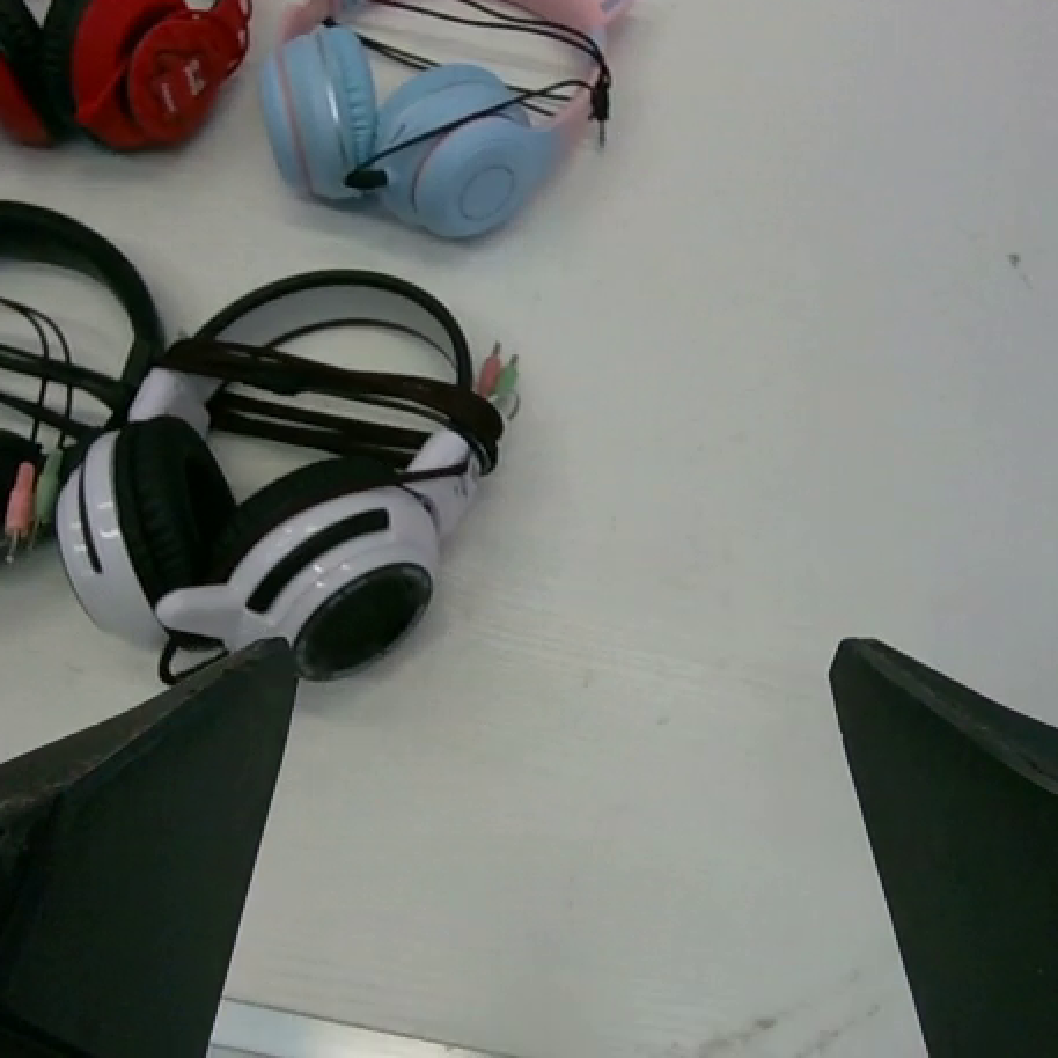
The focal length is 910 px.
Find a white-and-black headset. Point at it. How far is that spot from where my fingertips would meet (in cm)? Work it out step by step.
Where the fingertips would meet: at (559, 652), depth ≈ 14.9 cm
White-and-black headset: at (320, 561), depth ≈ 34.1 cm
Forward = object depth - fingertip depth = 34.1 - 14.9 = 19.2 cm
Right of the fingertips ≈ -9.2 cm
Down from the fingertips ≈ -0.4 cm
Total distance = √(forward² + right² + down²) = √(19.2² + (-9.2)² + (-0.4)²) = 21.3 cm
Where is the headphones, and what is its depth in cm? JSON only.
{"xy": [126, 63], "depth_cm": 43.7}
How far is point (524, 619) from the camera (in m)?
0.43
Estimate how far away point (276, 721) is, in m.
0.14
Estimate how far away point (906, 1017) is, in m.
0.39
